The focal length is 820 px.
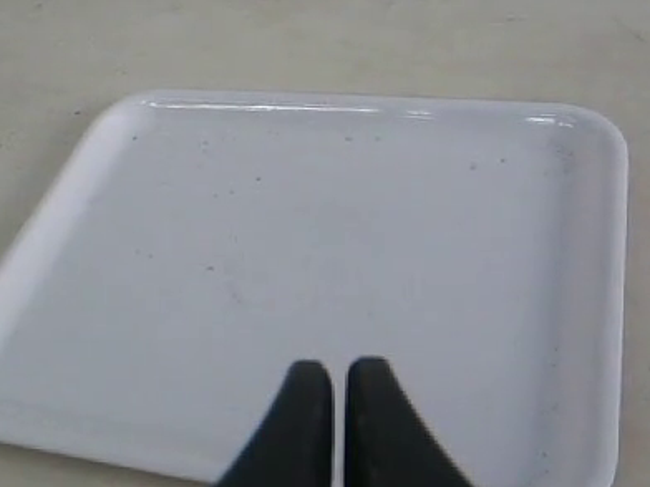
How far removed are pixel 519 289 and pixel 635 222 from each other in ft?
0.186

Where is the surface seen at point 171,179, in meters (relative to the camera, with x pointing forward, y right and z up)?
(0.395, -0.074, 0.031)

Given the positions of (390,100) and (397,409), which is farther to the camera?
(390,100)

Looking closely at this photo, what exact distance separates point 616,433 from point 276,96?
23.5 centimetres

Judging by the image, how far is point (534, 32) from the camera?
416 mm

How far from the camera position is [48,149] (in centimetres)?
42.8

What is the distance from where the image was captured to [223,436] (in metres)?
0.300

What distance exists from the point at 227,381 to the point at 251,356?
0.013m

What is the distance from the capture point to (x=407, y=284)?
1.073ft

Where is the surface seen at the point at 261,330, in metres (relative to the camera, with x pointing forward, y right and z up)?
(0.327, -0.025, -0.034)

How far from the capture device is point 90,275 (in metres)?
0.365

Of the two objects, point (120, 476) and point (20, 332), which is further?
point (20, 332)

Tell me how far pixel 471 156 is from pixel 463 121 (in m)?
0.024

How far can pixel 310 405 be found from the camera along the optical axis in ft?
0.331

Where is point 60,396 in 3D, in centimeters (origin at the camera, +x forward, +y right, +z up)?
(32.6, -10.3, -5.9)

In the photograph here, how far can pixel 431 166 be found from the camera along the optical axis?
36.7 cm

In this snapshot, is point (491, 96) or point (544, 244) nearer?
point (544, 244)

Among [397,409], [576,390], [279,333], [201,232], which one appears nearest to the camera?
[397,409]

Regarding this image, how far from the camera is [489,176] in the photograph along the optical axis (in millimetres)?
356

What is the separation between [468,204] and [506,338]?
6.9 cm

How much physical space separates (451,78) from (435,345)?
157mm

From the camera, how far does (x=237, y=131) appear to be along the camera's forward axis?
408mm

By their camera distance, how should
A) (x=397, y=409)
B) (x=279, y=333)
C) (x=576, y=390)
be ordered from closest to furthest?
(x=397, y=409), (x=576, y=390), (x=279, y=333)
